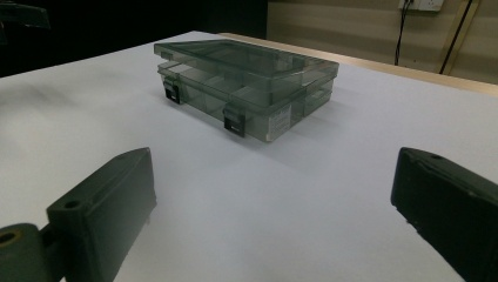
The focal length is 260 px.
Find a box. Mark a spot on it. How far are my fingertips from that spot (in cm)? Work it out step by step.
Where the fingertips would meet: at (268, 155), depth ≈ 11.2 cm
Box: at (206, 68), depth ≈ 28.7 cm
Ahead = object depth - fingertip depth = 28.7 - 11.2 = 17.5 cm
Right of the fingertips ≈ -5.6 cm
Down from the fingertips ≈ -8.7 cm
Straight-line distance = √(ahead² + right² + down²) = √(17.5² + (-5.6)² + (-8.7)²) = 20.3 cm
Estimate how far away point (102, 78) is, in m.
0.432
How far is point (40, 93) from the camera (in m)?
0.391
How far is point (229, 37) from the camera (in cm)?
69.3
